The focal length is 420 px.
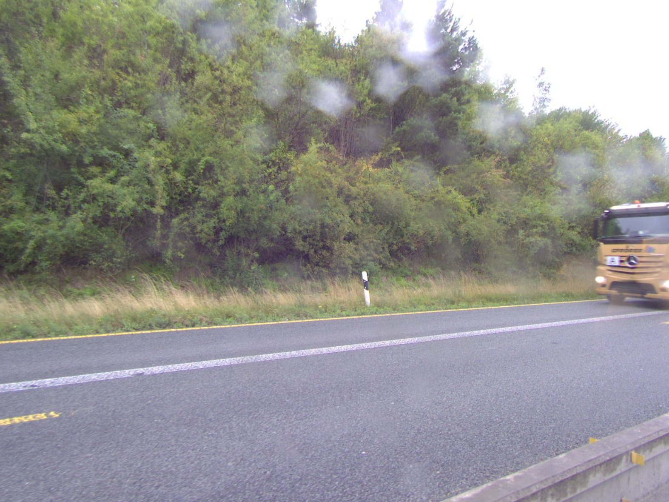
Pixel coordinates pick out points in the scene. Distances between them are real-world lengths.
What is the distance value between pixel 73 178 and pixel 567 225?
20931 millimetres

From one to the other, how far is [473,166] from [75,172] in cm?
1670

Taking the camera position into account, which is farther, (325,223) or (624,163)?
(624,163)

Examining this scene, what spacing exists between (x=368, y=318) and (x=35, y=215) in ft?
27.0

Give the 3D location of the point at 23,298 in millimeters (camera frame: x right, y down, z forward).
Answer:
(-6525, 960, 8595)

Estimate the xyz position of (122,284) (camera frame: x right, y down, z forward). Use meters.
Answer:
(-5.54, 0.84, 10.76)

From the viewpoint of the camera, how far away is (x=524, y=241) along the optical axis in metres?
20.0

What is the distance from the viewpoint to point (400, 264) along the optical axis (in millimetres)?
16196

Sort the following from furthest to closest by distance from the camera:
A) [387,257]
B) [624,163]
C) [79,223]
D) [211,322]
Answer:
[624,163]
[387,257]
[79,223]
[211,322]

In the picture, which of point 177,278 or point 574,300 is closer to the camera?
point 177,278

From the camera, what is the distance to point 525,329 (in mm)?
8434

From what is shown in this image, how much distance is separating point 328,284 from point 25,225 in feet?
25.7

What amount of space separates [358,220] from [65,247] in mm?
9076

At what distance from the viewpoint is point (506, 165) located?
2491 centimetres

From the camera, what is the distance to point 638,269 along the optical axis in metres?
14.4

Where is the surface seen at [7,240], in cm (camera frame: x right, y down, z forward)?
(-784, -25, 980)

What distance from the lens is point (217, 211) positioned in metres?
12.8

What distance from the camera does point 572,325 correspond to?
914 cm

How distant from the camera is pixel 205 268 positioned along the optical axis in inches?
483

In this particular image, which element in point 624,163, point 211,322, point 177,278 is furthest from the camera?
point 624,163

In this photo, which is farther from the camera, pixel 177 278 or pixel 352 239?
pixel 352 239

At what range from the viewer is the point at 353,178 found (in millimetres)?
16550

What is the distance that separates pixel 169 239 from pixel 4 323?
16.6 feet
